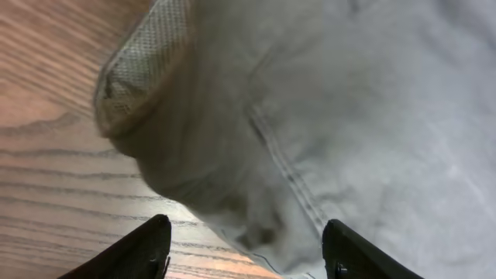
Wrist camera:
Operator: Does pointing the jaws straight at the clothes at <256, 155> require an upward or a downward shift in the gripper camera image?
Robot: Up
Operator: How far left/right must the TCP travel to sit in line with the clothes at <256, 155>? Give it in m.
Robot: 0.004 metres to the right
Operator: How far is it, along the gripper's heading, from the fingertips to the clothes at <256, 155>? Give it in m.
Robot: 0.031 metres
